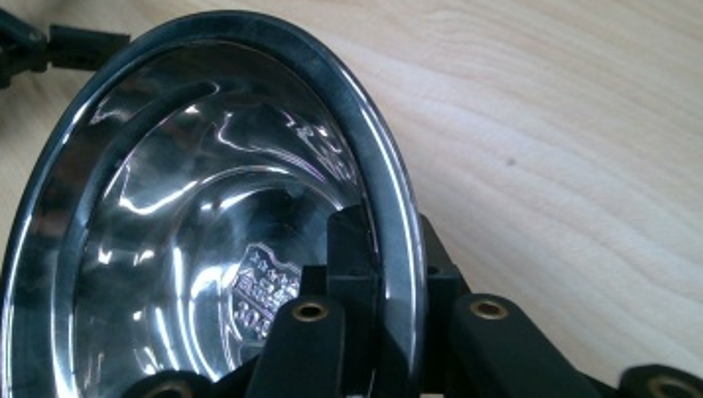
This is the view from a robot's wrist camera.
front-most of point (546, 146), point (95, 196) = Point (95, 196)
depth reading for point (132, 251) = 13.0 centimeters
point (550, 266) range from camera = 17.3 centimeters
camera depth of point (6, 42) = 20.6 centimeters
sensor-to-point (684, 357) distance = 15.4 centimeters
range to point (619, 207) = 17.6 centimeters
